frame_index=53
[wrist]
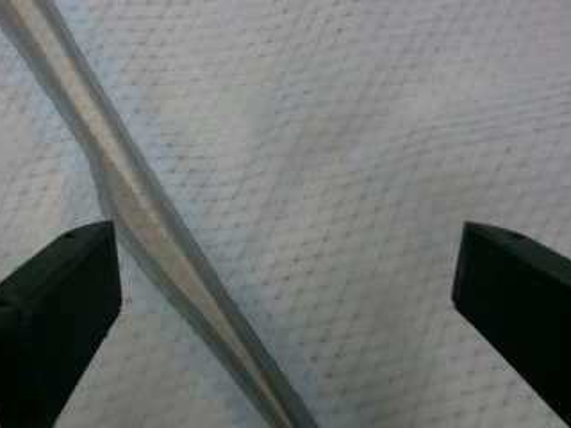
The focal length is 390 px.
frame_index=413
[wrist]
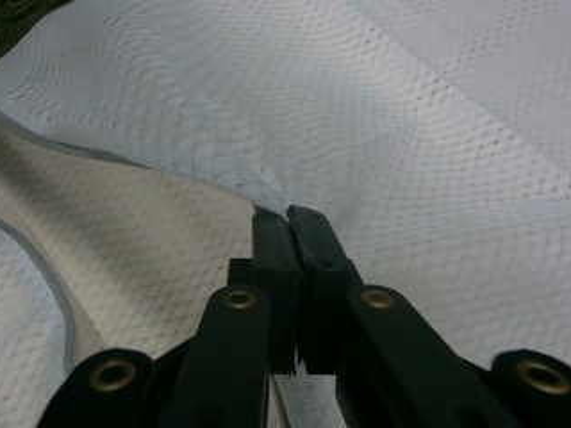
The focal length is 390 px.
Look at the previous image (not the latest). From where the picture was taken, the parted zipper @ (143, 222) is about 136 millimetres away.
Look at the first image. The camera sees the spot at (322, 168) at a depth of 145 millimetres.
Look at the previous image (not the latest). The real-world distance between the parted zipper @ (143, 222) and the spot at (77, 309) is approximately 67 millimetres.
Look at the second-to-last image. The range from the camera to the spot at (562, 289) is 70 millimetres.
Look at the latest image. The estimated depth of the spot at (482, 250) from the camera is 192 millimetres.
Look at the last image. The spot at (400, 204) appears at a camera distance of 204 millimetres.
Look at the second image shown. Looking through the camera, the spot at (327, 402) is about 128 millimetres away.
